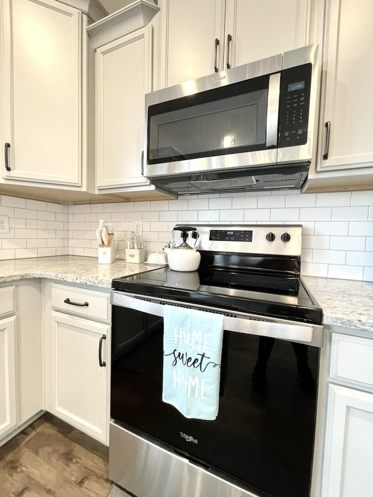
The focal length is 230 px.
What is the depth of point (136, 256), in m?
1.597
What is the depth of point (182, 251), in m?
1.301
